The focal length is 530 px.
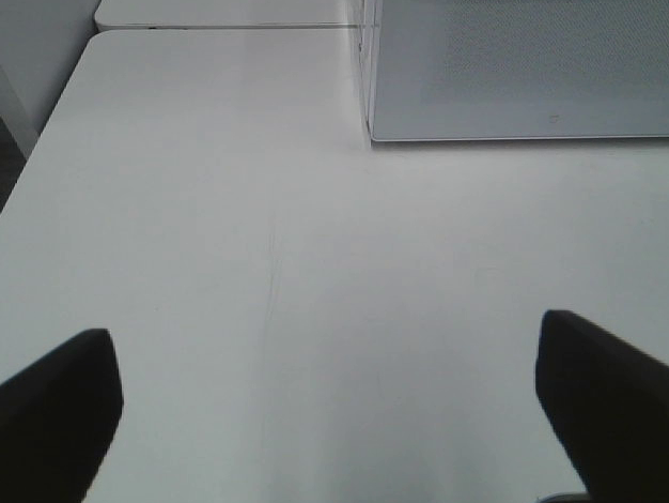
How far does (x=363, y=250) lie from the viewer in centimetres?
47.0

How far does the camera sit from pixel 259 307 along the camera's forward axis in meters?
0.433

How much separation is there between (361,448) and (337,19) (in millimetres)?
599

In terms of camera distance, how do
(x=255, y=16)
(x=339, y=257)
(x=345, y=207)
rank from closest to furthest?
(x=339, y=257)
(x=345, y=207)
(x=255, y=16)

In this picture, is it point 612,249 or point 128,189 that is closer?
point 612,249

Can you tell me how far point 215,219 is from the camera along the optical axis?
49.6cm

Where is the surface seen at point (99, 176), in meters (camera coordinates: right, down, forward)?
(-0.240, -0.077, 0.538)

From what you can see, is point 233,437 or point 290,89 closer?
point 233,437

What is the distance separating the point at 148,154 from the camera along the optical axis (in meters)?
0.559

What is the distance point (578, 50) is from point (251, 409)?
1.361 feet

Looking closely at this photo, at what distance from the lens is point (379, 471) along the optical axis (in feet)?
1.151

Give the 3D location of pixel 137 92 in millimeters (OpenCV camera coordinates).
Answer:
(-238, -192, 632)

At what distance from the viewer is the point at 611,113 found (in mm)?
528

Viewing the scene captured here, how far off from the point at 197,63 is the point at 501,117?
15.30 inches

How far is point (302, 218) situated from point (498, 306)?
0.190m

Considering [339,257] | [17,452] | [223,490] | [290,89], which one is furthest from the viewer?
[290,89]

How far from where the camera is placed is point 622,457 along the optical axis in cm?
9.4

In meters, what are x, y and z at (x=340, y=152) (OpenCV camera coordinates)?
(0.006, -0.105, 0.556)

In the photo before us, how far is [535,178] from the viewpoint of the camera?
523 mm

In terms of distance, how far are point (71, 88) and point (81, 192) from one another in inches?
7.77

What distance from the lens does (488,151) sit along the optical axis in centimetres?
55.0

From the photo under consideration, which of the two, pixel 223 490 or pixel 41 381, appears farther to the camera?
pixel 223 490

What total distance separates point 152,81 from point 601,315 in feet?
1.818
